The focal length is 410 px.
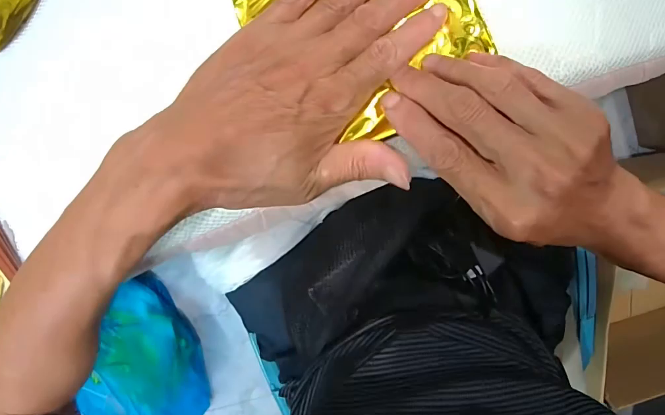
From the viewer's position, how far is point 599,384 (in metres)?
0.54

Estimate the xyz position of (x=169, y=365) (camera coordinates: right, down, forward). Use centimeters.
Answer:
(-39.1, 36.7, 85.6)

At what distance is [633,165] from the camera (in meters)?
0.75

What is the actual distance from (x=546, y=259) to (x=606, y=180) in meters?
0.28

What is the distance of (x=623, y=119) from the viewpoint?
2.489 feet

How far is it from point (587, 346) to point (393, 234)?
418mm

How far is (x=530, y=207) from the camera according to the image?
17.1cm

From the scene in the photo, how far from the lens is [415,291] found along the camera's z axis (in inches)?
15.67

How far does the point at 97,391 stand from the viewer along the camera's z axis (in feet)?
2.76

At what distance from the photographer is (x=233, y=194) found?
206mm

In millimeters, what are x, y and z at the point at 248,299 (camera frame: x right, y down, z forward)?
(-99, 108, 463)

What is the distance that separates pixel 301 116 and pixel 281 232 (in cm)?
25.6

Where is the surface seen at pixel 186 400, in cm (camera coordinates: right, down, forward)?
(-37.2, 47.2, 88.6)

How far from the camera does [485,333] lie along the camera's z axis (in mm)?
333

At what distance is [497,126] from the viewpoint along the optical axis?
0.18 meters
